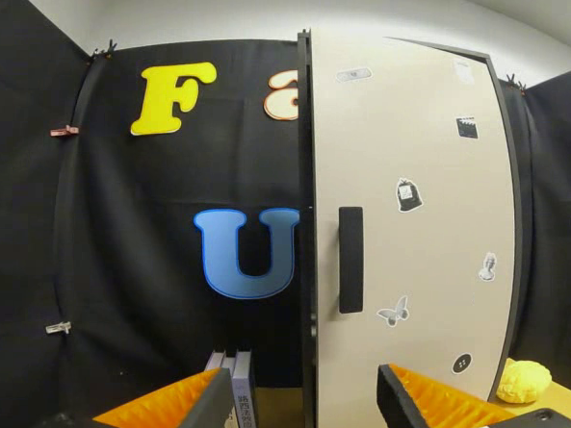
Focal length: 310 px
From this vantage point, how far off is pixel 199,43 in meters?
0.977 m from the camera.

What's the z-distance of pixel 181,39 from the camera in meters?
0.994 m or so.

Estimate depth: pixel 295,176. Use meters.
Estimated at 0.930 m.

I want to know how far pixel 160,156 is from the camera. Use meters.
Looks like 0.915 m.

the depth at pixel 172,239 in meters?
0.888 m or so.

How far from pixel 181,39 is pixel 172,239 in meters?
It comes to 0.884 m.

